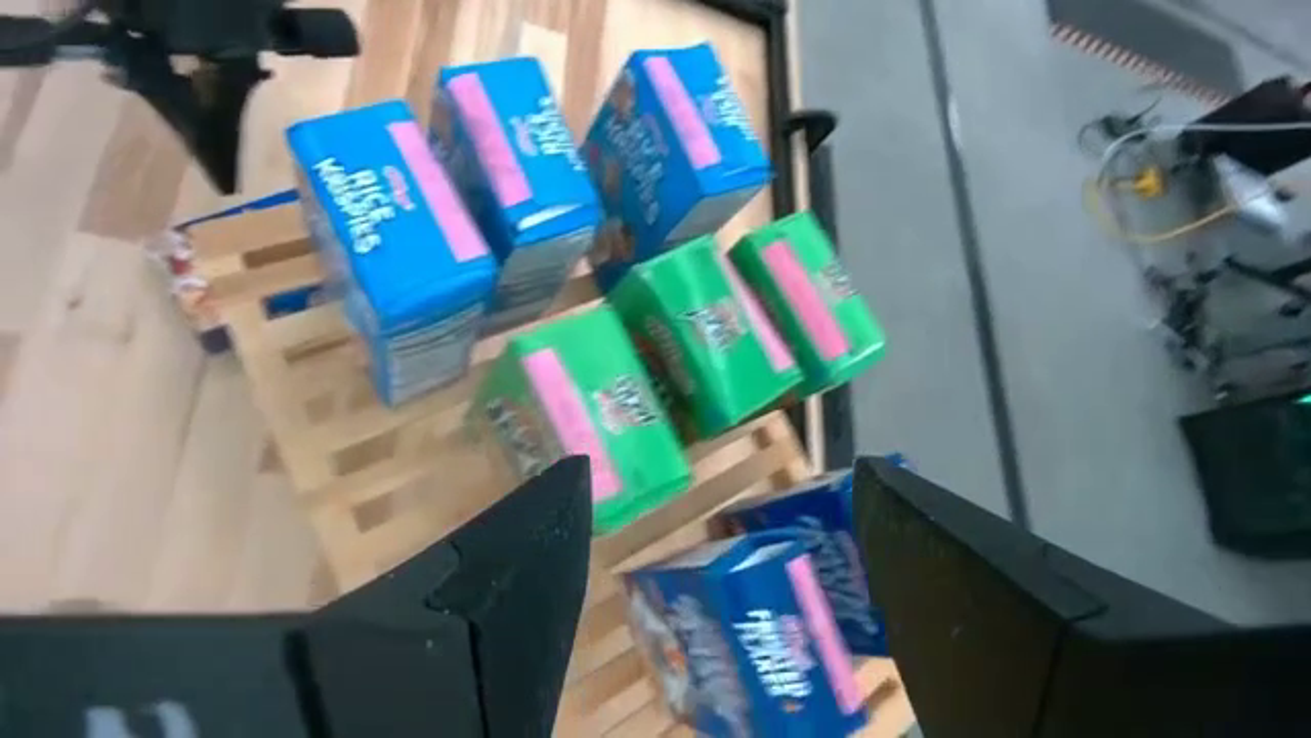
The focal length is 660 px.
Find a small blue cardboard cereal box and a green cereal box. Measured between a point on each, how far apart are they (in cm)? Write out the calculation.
Small blue cardboard cereal box: at (394, 232), depth ≈ 21.0 cm
Green cereal box: at (566, 402), depth ≈ 22.2 cm
Offset across the image ≈ 7.6 cm
Depth offset = 22.2 - 21.0 = 1.2 cm
Straight-line distance = √(offset across the image² + depth offset²) = √(7.6² + 1.2²) = 7.7 cm
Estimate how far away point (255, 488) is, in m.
0.423
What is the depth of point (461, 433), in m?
0.322
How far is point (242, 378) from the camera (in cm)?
43.9
